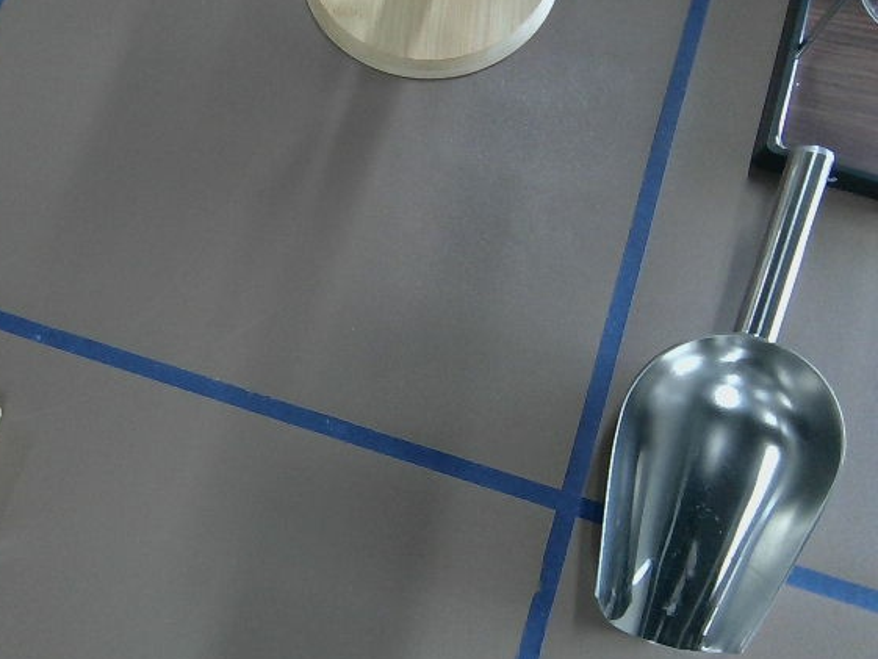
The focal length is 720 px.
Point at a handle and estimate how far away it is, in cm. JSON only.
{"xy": [809, 162], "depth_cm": 32.5}
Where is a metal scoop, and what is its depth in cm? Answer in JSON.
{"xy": [726, 457], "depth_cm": 32.8}
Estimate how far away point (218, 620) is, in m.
0.349
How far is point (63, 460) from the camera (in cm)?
36.9
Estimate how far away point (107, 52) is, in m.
0.422
